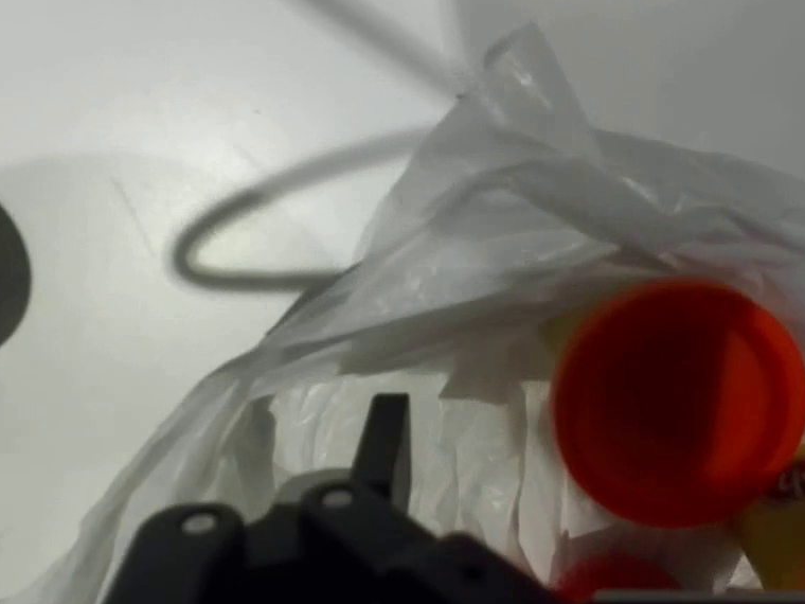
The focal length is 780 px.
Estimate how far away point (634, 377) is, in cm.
15.9
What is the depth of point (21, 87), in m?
0.18
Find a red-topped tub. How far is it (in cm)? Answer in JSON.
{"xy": [679, 405], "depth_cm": 16.0}
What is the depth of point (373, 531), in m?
0.11
